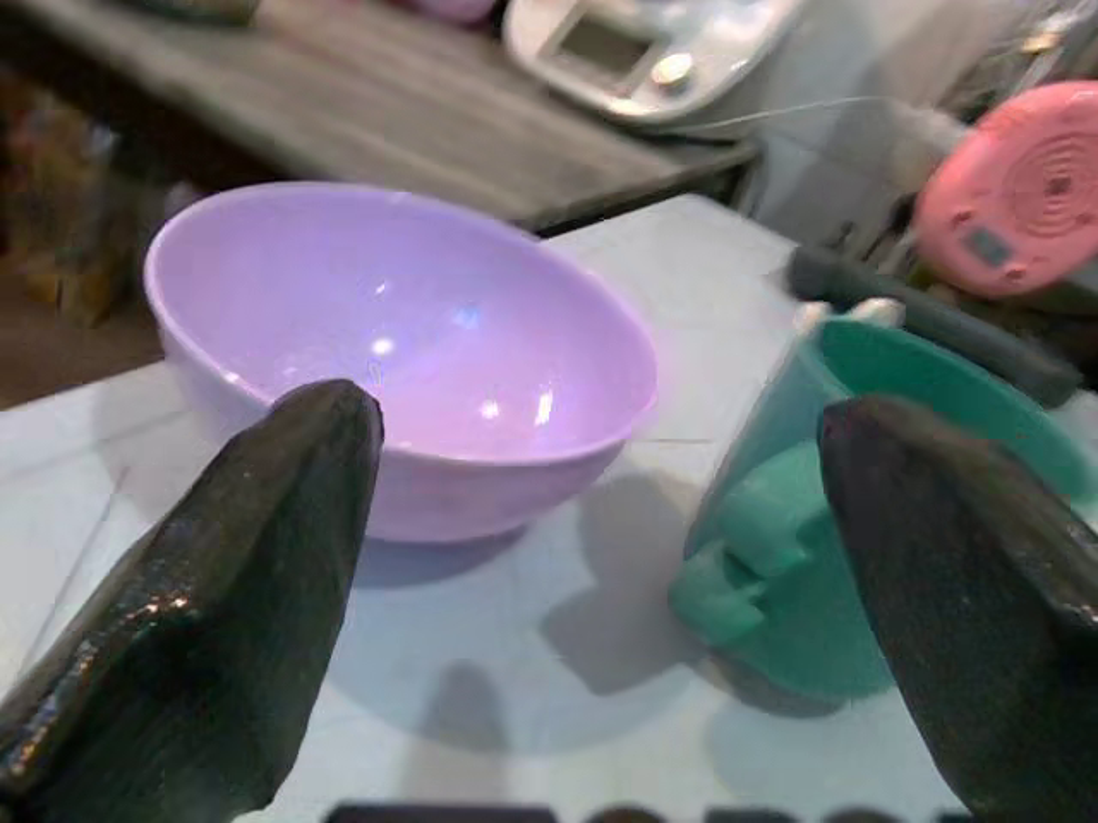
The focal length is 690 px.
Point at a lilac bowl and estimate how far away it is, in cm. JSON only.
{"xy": [508, 369], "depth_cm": 25.6}
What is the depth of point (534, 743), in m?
0.175
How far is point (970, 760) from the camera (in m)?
0.069
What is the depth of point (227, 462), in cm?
7.1
